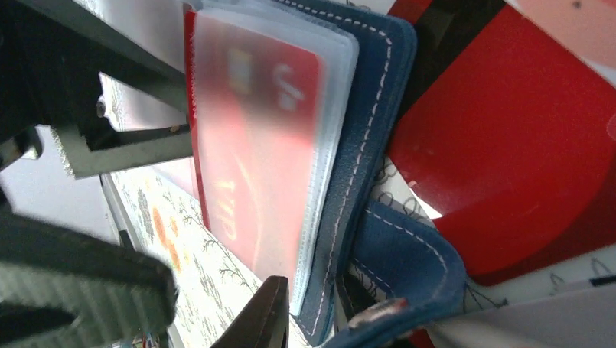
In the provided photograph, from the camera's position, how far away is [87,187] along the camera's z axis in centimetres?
66.4

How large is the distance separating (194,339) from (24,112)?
0.771 ft

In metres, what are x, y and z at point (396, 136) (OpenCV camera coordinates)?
(0.019, -0.008, 0.071)

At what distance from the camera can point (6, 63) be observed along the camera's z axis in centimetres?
10.9

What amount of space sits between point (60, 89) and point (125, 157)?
0.104 ft

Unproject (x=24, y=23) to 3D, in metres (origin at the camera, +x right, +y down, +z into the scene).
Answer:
(-0.092, -0.049, 0.106)

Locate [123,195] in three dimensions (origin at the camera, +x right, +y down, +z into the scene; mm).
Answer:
(-253, 29, 451)

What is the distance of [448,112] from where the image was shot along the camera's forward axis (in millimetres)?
60

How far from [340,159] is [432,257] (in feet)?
0.10

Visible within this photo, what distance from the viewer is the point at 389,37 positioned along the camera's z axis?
6.3cm

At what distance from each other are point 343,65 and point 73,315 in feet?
0.22

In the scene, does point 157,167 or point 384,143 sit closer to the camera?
point 384,143

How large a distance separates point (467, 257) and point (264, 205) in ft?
0.21

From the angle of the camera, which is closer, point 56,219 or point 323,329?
point 323,329

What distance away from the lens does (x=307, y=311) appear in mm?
109

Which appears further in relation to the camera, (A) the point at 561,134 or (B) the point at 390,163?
(B) the point at 390,163

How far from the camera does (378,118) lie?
0.229 ft

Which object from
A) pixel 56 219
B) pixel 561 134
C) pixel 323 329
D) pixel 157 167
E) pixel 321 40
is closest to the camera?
pixel 561 134

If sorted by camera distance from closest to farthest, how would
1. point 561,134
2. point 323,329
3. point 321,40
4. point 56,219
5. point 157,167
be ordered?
point 561,134 → point 321,40 → point 323,329 → point 157,167 → point 56,219

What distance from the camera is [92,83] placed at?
0.409 feet

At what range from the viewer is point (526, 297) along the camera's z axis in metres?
0.06

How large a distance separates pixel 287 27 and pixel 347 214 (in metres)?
0.05

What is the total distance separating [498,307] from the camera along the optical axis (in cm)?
6.0
